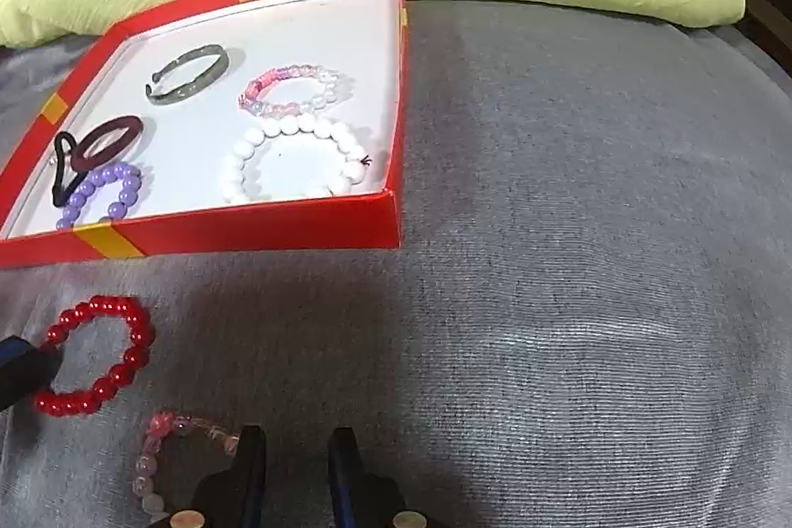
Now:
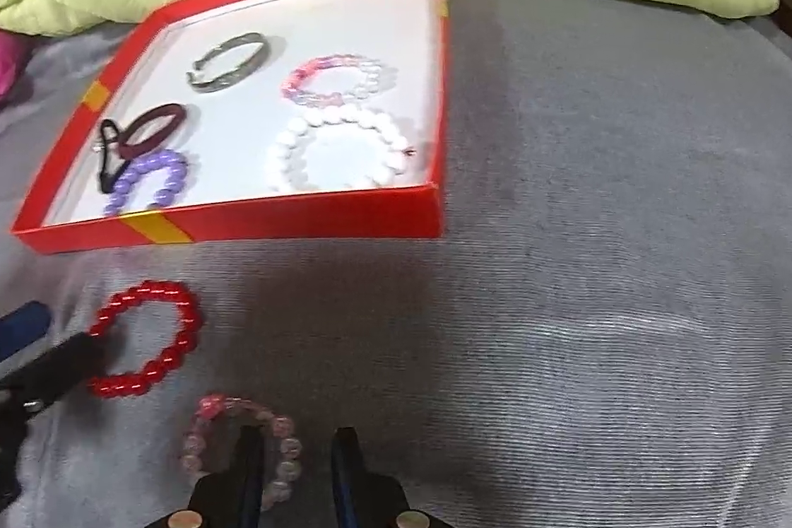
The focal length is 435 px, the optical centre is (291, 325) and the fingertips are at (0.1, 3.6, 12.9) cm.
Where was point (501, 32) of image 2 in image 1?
[464, 43]
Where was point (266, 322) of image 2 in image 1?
[218, 337]
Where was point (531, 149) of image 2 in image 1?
[493, 157]
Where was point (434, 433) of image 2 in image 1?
[396, 449]
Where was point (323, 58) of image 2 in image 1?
[281, 69]
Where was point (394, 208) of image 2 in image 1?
[350, 217]
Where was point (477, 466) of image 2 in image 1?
[442, 482]
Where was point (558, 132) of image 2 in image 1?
[521, 140]
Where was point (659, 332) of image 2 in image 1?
[629, 338]
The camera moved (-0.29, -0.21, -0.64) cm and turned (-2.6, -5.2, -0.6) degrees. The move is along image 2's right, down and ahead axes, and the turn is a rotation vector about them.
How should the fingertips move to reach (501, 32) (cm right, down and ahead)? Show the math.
Match in image 1: (464, 43)
Lens distortion: too large to triangulate
Depth by eye ~ 20.4 cm
Right of the camera ~ 13.2 cm
Down from the camera ~ -18.4 cm
From the fingertips = (right, down, depth) - fingertips = (13.2, -18.4, 20.4) - (0.1, 3.6, 12.9) = (13.1, -22.0, 7.5) cm
If I closed now, would that point be between the fingertips? no
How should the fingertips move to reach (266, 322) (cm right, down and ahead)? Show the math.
Match in image 1: (218, 337)
Lens distortion: small
Without the rotation = (218, 337) rotated by (2.6, 5.2, 0.6) degrees = (258, 317)
Parallax in x = 258 - 266 = -8 px, too small to triangulate
Depth by eye ~ 17.2 cm
Right of the camera = (x - centre x) * depth / focal length = (266 - 291) * 17.2 / 435 = -1.0 cm
Down from the camera = (y - centre y) * depth / focal length = (322 - 325) * 17.2 / 435 = -0.1 cm
From the fingertips = (right, down, depth) - fingertips = (-1.0, -0.1, 17.2) - (0.1, 3.6, 12.9) = (-1.1, -3.7, 4.3) cm
If I closed now, would that point be between the fingertips? no
